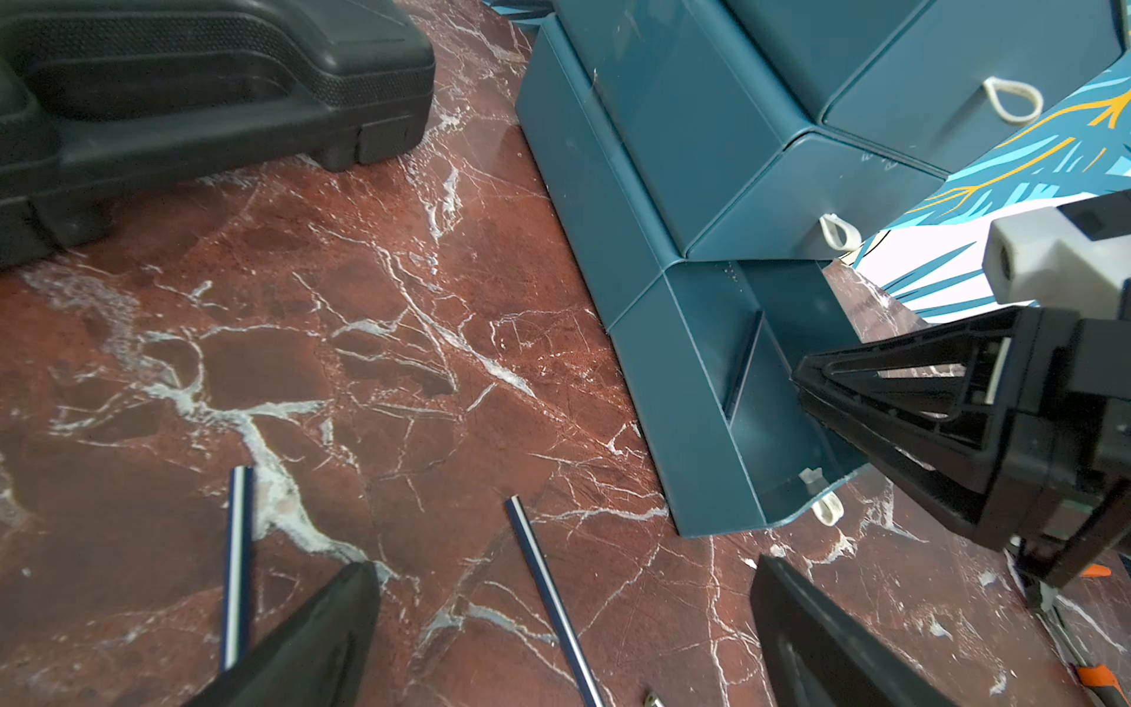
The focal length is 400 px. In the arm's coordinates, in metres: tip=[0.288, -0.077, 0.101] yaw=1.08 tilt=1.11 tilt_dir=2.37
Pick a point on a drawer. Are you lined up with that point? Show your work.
Drawer: at (622, 246)
Spot straight below the gripper: (456, 595)
Error right in the picture ≈ 0.059 m
Error up in the picture ≈ 0.167 m
Picture right, in the arm's axes = (cos(yaw), sin(yaw)) = (cos(1.08), sin(1.08)) = (0.471, 0.882)
Picture up, in the arm's axes = (-sin(yaw), cos(yaw)) = (-0.882, 0.471)
Move = error right * picture right + error up * picture up = 0.059 * (0.471, 0.882) + 0.167 * (-0.882, 0.471) = (-0.120, 0.131) m
Goal = tip + move = (0.288, -0.077) + (-0.120, 0.131) = (0.168, 0.054) m
Length of the move = sqrt((-0.120)^2 + 0.131^2) = 0.178 m
Lined up (within 0.02 m)? 0.178 >= 0.02, so no
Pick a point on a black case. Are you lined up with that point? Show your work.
Black case: at (151, 92)
Spot straight below the gripper: (456, 595)
Error right in the picture ≈ -0.163 m
Error up in the picture ≈ 0.169 m
Picture right, in the arm's axes = (cos(yaw), sin(yaw)) = (cos(1.08), sin(1.08)) = (0.471, 0.882)
Picture up, in the arm's axes = (-sin(yaw), cos(yaw)) = (-0.882, 0.471)
Move = error right * picture right + error up * picture up = -0.163 * (0.471, 0.882) + 0.169 * (-0.882, 0.471) = (-0.226, -0.064) m
Goal = tip + move = (0.288, -0.077) + (-0.226, -0.064) = (0.062, -0.141) m
Length of the move = sqrt((-0.226)^2 + (-0.064)^2) = 0.235 m
Lined up (within 0.02 m)? 0.235 >= 0.02, so no
